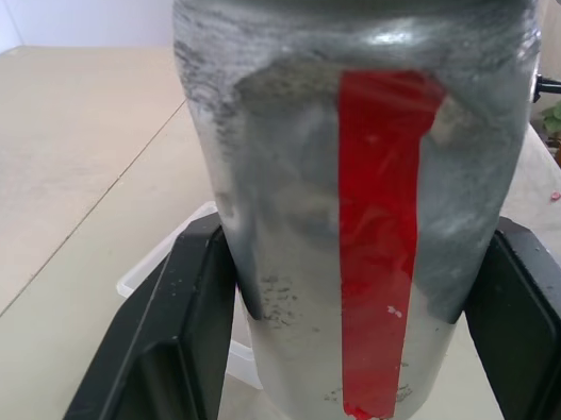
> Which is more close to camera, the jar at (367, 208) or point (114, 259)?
jar at (367, 208)
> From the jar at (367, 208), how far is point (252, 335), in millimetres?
49
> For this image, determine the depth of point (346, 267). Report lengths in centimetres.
6.6
